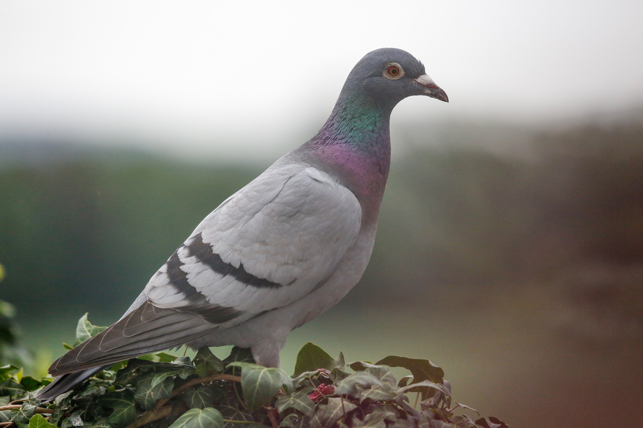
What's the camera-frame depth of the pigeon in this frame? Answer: ~36.0 cm
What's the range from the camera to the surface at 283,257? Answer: ~35.6 cm
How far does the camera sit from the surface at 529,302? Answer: ~44.7 cm
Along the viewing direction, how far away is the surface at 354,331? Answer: ~52.8 cm
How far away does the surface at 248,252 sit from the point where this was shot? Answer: ~36.0 cm
